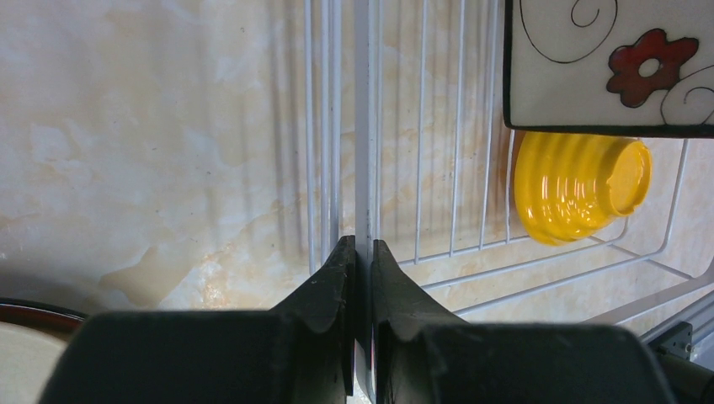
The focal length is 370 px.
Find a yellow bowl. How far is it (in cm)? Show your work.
Position in the image: (583, 172)
Endpoints: (514, 187), (645, 193)
Size in the image = √((645 - 514)² + (193 - 187)²) = 131 px
True size ≈ 10.3 cm
Distance from the camera = focal length · true size / size in the image = 370 · 10.3 / 131 = 29.1 cm
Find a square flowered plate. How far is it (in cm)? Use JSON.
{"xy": [608, 61], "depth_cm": 20.3}
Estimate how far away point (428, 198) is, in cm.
27.8
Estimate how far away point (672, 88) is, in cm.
18.2
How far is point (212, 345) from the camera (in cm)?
3.5
